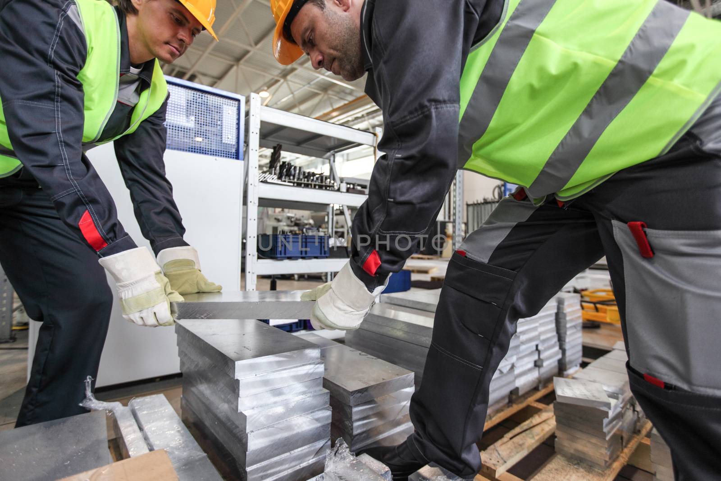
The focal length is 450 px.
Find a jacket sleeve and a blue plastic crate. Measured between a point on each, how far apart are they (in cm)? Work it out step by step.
Jacket sleeve: pixel (151, 181), depth ≈ 159.5 cm
Blue plastic crate: pixel (292, 246), depth ≈ 239.3 cm
Difference in the image plane ≈ 44.6 cm
Depth difference = 239.3 - 159.5 = 79.8 cm
Straight-line distance = √(difference in the image plane² + depth difference²) = √(44.6² + 79.8²) = 91.4 cm
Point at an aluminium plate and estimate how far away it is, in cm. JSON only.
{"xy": [244, 305], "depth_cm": 128.1}
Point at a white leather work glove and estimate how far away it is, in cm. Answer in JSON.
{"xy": [341, 301], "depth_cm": 113.6}
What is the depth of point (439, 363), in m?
1.226
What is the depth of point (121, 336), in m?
1.888
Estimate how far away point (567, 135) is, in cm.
96.6
